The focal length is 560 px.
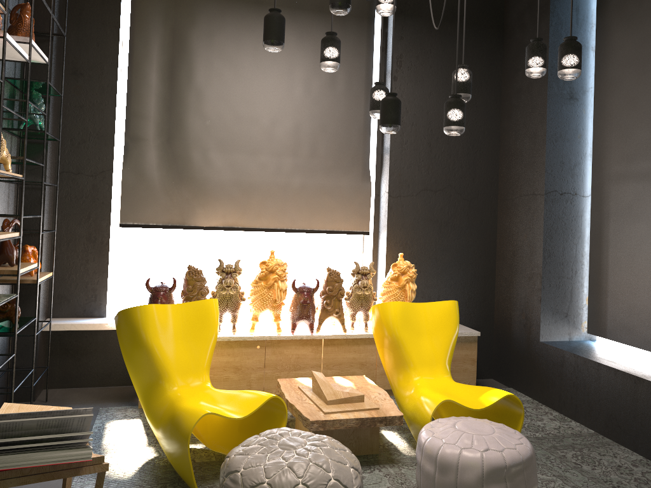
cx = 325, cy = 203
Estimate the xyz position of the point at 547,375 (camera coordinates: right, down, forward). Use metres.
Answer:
(1.78, 1.38, 4.51)

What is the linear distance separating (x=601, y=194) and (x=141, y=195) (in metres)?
3.79

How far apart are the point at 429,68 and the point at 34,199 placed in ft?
11.4

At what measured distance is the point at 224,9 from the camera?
15.9 ft

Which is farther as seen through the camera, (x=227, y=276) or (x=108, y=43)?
(x=108, y=43)

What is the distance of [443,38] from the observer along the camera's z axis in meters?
5.17

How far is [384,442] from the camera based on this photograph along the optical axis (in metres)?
3.64

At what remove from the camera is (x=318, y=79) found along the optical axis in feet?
16.7

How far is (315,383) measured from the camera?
3600 mm

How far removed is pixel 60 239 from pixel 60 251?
10cm

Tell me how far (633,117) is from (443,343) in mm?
2284

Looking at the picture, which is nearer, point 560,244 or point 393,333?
point 393,333

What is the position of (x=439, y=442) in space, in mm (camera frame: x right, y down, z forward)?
(568, 1191, 2797)

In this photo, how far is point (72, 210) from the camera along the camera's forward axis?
452cm

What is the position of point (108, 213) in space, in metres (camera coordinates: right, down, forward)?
(-1.77, 0.09, 4.59)

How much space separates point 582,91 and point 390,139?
1650 mm

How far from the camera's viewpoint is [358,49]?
17.0 ft

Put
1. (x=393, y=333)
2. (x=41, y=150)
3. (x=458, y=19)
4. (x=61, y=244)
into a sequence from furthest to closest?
(x=61, y=244)
(x=41, y=150)
(x=393, y=333)
(x=458, y=19)

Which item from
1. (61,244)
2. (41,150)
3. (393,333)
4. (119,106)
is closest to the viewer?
(393,333)

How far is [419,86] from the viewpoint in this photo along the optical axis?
510cm

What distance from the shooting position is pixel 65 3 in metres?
4.53

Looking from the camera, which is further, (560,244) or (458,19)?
(560,244)

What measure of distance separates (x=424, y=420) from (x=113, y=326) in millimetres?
2541
